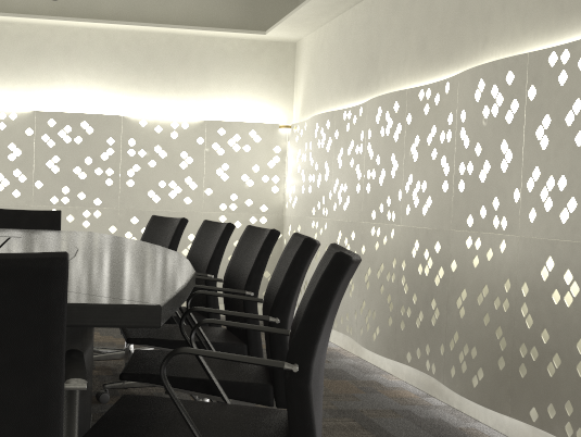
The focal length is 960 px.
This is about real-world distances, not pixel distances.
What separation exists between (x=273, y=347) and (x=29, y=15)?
182 inches

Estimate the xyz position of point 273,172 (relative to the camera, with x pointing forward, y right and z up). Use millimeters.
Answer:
(6948, -128, 331)

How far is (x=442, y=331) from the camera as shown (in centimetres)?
413

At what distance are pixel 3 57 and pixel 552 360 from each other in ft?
15.4

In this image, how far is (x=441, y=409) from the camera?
4.11 metres

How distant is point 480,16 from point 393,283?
1.35 m

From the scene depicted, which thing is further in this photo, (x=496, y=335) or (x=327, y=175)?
(x=327, y=175)

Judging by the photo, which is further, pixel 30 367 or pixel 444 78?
pixel 444 78

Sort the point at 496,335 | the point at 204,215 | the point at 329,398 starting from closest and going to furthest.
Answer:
the point at 496,335 → the point at 329,398 → the point at 204,215

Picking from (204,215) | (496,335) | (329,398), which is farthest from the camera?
(204,215)

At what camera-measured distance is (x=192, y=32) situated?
22.3 ft

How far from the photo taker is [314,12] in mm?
5983

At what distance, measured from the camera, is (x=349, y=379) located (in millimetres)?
4685

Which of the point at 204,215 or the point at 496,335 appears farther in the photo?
the point at 204,215

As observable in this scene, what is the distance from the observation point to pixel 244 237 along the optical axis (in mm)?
3534

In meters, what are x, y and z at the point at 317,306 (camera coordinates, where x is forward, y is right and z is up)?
(1.78, 0.05, -0.16)

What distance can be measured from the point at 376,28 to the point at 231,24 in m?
1.90

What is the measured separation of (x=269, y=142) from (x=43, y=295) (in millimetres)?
5582

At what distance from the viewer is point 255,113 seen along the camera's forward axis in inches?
278

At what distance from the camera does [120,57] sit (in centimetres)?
681

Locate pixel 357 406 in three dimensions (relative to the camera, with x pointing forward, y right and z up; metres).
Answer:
(4.08, 0.28, -0.79)

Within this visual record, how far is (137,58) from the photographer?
6836mm

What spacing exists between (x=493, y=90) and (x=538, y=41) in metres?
0.37
